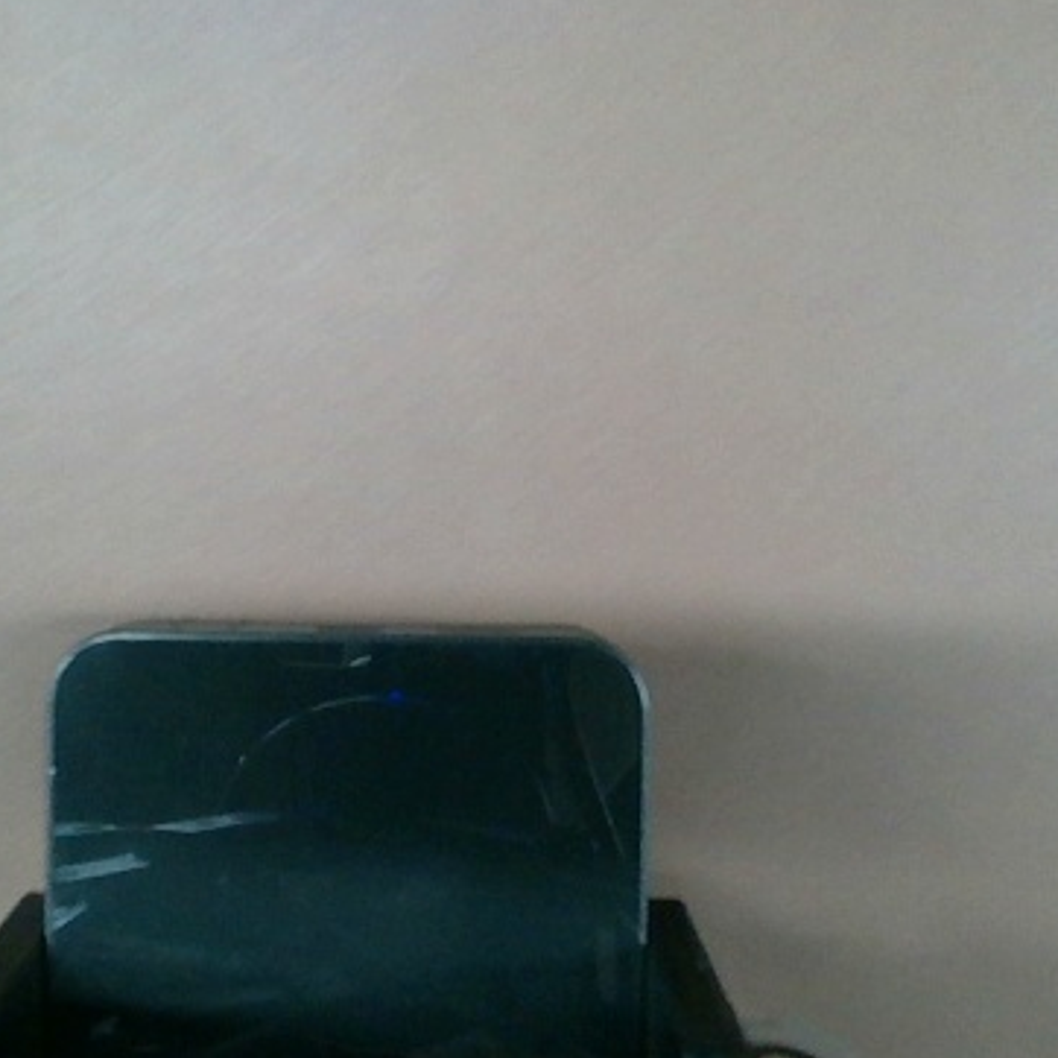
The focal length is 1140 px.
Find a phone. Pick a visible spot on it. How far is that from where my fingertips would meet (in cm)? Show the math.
Where the fingertips would meet: at (362, 942), depth ≈ 16.4 cm
Phone: at (349, 869), depth ≈ 13.7 cm
Forward = object depth - fingertip depth = 13.7 - 16.4 = -2.7 cm
Right of the fingertips ≈ 0.0 cm
Down from the fingertips ≈ -1.9 cm
Total distance = √(forward² + right² + down²) = √((-2.7)² + 0.0² + (-1.9)²) = 3.3 cm
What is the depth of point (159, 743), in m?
0.138
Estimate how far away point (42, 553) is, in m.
0.165
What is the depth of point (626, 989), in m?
0.136
